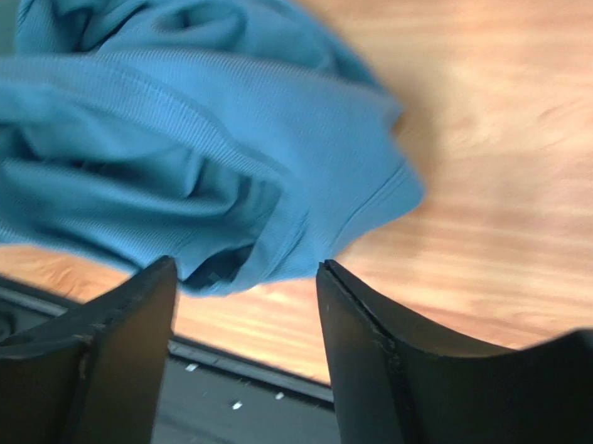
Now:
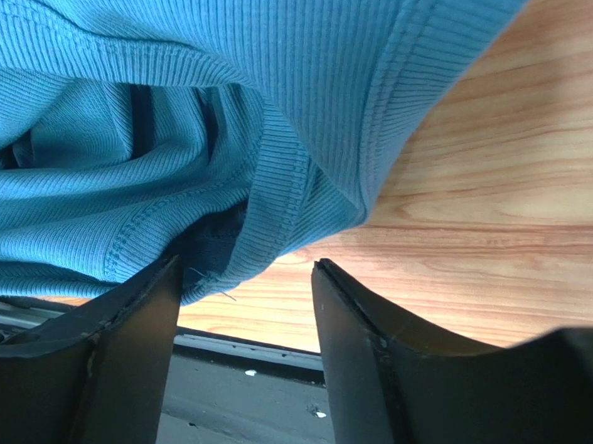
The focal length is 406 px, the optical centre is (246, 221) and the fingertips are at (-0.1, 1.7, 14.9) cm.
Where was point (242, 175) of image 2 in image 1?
[249, 229]
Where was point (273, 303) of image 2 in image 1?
[231, 318]
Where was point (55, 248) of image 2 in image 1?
[130, 243]
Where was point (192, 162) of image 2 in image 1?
[224, 212]
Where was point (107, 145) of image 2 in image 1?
[177, 184]
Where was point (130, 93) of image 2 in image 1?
[203, 161]
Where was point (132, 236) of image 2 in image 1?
[182, 250]
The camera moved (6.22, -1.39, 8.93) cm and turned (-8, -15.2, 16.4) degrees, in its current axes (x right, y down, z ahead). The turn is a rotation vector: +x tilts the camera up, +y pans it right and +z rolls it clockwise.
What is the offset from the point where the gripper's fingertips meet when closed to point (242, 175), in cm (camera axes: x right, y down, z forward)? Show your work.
In image 1: (249, 229)
Lens distortion: small
Corrected for the turn = (249, 229) rotated by (8, 15.2, -16.4) degrees = (353, 155)
Shift in x = 353 - 242 = 111 px
Pixels from centre = 353 - 246 = 107 px
Depth = (focal length * move right - pixels from centre * move ahead) / shift = (406 * 6.22 - 107 * 8.93) / 111 = (2525.32 - 955.51) / 111 = 1569.81 / 111 = 14.1 cm
Right of the camera = (x - centre x) * depth / focal length = (242 - 246) * 14.1 / 406 = -0.1 cm
Down from the camera = (y - centre y) * depth / focal length = (175 - 221) * 14.1 / 406 = -1.6 cm
Offset = (right, down, depth) - fingertips = (-0.1, -1.6, 14.1) - (-0.1, 1.7, 14.9) = (0.0, -3.3, -0.8) cm
If I closed now, would that point be between the fingertips? no
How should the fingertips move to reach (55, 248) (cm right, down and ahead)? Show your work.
In image 1: (130, 243)
Lens distortion: small
Corrected for the turn = (130, 243) rotated by (8, 15.2, -16.4) degrees = (242, 203)
Shift in x = 242 - 55 = 187 px
Pixels from centre = 242 - 246 = -4 px
Depth = (focal length * move right - pixels from centre * move ahead) / shift = (406 * 6.22 - (-4) * 8.93) / 187 = (2525.32 - (-35.72)) / 187 = 2561.04 / 187 = 13.7 cm
Right of the camera = (x - centre x) * depth / focal length = (55 - 246) * 13.7 / 406 = -6.4 cm
Down from the camera = (y - centre y) * depth / focal length = (248 - 221) * 13.7 / 406 = 0.9 cm
Offset = (right, down, depth) - fingertips = (-6.4, 0.9, 13.7) - (-0.1, 1.7, 14.9) = (-6.3, -0.8, -1.2) cm
If I closed now, would that point be between the fingertips? no
